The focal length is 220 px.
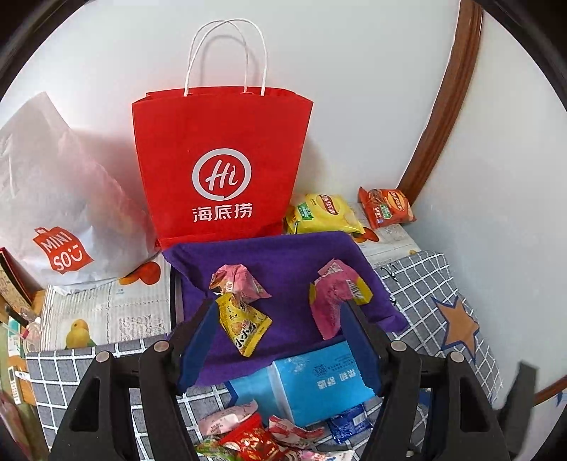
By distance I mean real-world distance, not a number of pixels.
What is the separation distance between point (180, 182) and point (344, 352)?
0.307m

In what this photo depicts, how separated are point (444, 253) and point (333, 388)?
0.574 metres

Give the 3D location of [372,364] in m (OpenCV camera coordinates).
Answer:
(0.036, 0.045, 0.069)

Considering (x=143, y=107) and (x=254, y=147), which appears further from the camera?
(x=254, y=147)

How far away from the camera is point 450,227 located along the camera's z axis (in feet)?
1.648

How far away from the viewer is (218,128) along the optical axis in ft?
0.766

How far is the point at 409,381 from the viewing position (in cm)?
5.3

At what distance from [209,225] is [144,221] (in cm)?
12.1

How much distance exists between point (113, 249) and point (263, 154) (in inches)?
10.29

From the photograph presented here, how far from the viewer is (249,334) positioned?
26.8 cm

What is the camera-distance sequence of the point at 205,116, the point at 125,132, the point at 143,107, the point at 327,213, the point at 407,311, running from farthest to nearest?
1. the point at 327,213
2. the point at 407,311
3. the point at 125,132
4. the point at 205,116
5. the point at 143,107

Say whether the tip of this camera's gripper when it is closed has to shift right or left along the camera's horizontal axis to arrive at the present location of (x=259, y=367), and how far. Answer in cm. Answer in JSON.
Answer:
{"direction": "left", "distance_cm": 2.5}

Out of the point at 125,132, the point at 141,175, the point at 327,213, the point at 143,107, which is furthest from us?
the point at 327,213

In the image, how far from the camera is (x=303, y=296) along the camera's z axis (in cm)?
34.8

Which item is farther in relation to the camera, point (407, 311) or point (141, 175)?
point (407, 311)

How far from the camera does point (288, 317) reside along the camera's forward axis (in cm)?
31.8

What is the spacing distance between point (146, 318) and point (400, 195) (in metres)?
0.689

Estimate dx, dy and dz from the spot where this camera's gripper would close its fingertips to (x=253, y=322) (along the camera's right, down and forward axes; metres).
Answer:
(-0.034, 0.068, 0.149)

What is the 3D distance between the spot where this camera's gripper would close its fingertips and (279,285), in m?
0.227

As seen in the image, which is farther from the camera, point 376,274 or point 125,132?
point 376,274

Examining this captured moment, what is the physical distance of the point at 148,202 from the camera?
269 mm

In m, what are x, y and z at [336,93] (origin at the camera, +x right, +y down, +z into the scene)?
(0.112, -0.299, 0.340)

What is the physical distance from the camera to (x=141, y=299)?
29.3 centimetres

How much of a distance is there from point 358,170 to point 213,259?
419mm

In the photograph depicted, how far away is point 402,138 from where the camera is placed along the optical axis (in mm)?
477

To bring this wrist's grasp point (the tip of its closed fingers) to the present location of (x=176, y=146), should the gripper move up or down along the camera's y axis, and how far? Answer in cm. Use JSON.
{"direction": "up", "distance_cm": 15.9}

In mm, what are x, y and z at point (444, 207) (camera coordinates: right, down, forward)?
(498, -117, 513)
